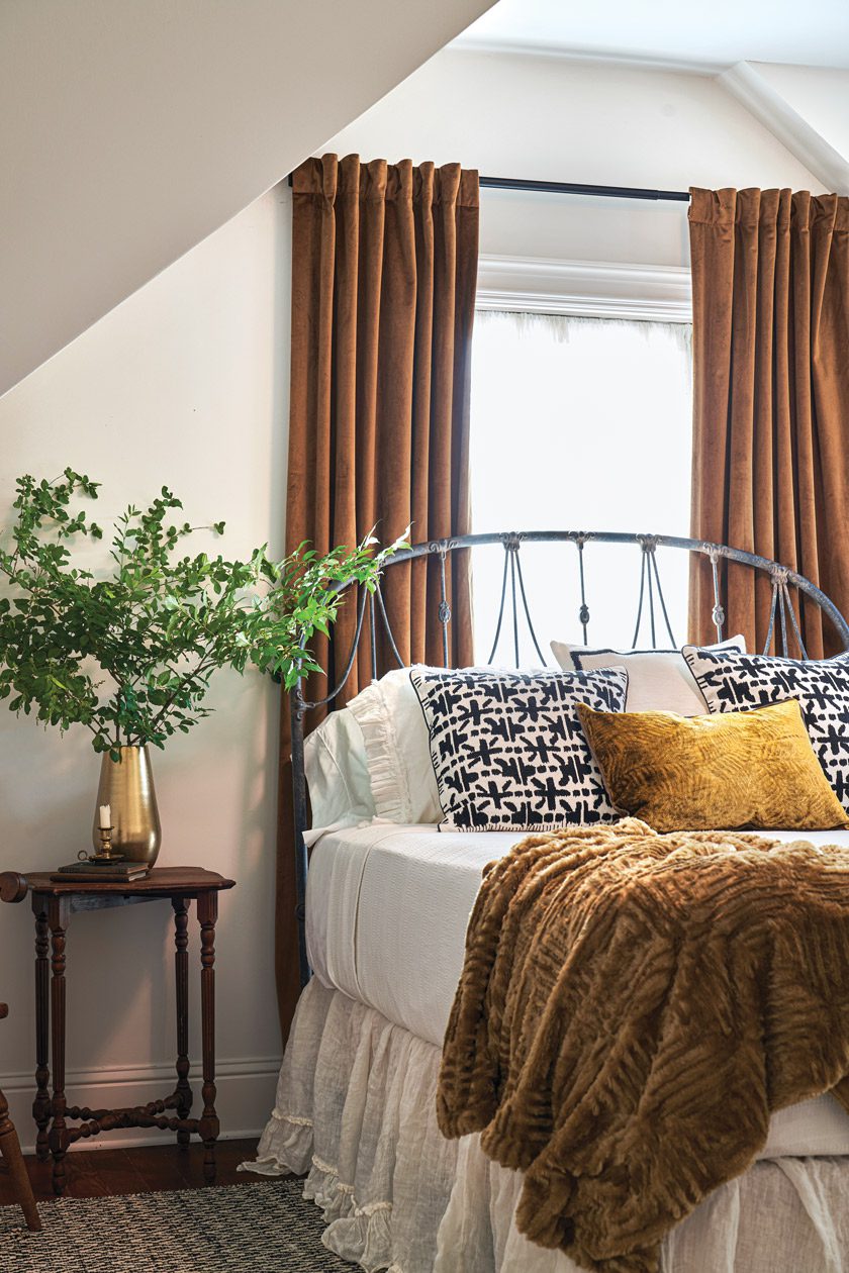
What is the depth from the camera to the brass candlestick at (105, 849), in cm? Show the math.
Opposite edges: (110, 825), (110, 867)
Actual size across the view: about 9.2 cm
Size in the image = 867 - 825 = 42 px
Focal length: about 1260 px
Depth = focal length * actual size / size in the image = 1260 * 9.2 / 42 = 276.0 cm
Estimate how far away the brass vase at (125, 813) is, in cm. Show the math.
Opposite edges: (127, 746), (126, 862)
Actual size across the view: about 26.5 cm
Size in the image = sqrt((127 - 126)^2 + (862 - 746)^2) = 116 px
Depth = focal length * actual size / size in the image = 1260 * 26.5 / 116 = 287.8 cm
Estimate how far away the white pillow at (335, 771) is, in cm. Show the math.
Opposite edges: (331, 712), (348, 827)
Actual size across the view: about 28.0 cm
Size in the image = sqrt((348 - 331)^2 + (827 - 712)^2) = 116 px
Depth = focal length * actual size / size in the image = 1260 * 28.0 / 116 = 304.1 cm
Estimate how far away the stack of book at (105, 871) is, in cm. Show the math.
Opposite edges: (53, 873), (148, 873)
Actual size across the view: about 20.7 cm
Size in the image = 148 - 53 = 95 px
Depth = focal length * actual size / size in the image = 1260 * 20.7 / 95 = 274.5 cm
